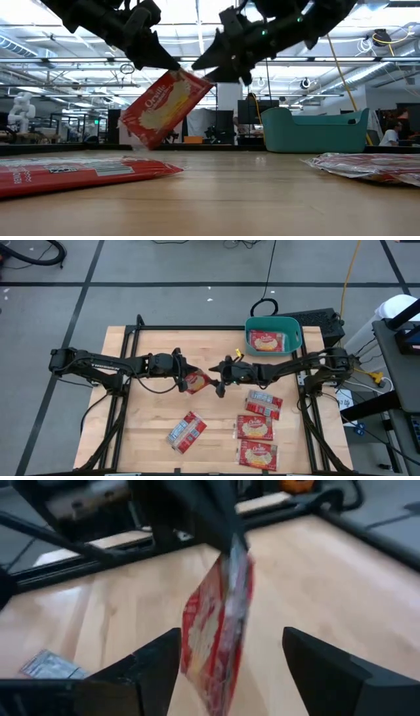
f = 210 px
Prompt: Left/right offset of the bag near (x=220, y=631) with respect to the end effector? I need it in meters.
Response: 0.006 m to the left.

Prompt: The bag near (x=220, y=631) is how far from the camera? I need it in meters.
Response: About 0.114 m.

